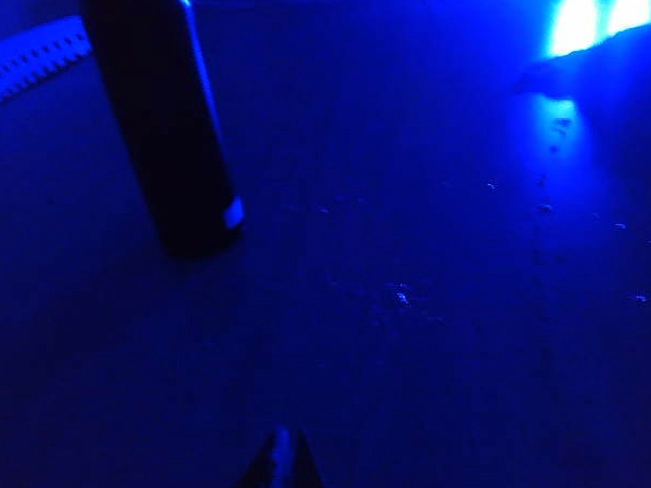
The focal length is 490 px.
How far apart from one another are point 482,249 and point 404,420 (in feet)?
0.479

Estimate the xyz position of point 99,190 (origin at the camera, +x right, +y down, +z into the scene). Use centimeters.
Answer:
(-22.5, -5.3, 49.5)

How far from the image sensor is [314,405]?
24.9 centimetres

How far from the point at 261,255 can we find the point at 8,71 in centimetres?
82.3

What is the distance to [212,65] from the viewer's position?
2.807ft

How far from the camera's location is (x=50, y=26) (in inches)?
41.22

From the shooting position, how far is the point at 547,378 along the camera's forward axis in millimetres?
244

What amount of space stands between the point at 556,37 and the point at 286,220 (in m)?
0.564

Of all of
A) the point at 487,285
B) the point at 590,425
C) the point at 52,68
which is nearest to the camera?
the point at 590,425

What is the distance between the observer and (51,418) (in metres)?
0.265

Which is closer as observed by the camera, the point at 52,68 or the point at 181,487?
the point at 181,487

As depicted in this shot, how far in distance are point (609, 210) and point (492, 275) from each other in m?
0.115

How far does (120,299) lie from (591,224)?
331 mm

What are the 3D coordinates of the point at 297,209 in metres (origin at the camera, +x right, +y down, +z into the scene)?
(-0.024, -0.029, 0.413)

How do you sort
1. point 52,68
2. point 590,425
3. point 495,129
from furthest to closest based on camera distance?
1. point 52,68
2. point 495,129
3. point 590,425

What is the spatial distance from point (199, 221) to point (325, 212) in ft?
0.334

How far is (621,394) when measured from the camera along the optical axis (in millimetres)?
231

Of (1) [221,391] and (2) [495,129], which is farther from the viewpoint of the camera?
(2) [495,129]

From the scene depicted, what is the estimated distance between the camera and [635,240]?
12.65 inches

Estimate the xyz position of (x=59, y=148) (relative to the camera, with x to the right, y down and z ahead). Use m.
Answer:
(-0.328, -0.118, 0.614)

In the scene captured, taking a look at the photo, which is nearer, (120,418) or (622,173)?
(120,418)

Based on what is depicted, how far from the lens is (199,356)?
11.33 inches

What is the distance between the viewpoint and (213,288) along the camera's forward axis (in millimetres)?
339
